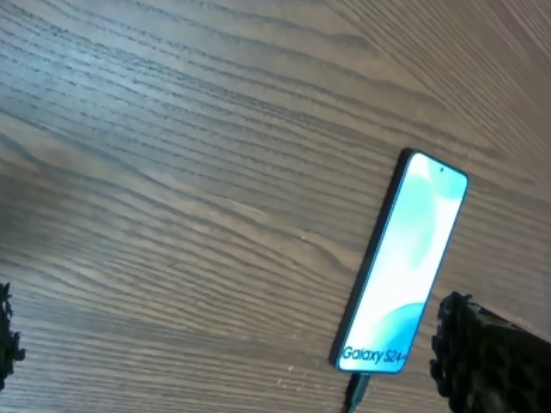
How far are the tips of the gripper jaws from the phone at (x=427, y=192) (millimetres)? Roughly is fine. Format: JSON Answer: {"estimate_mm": 260}
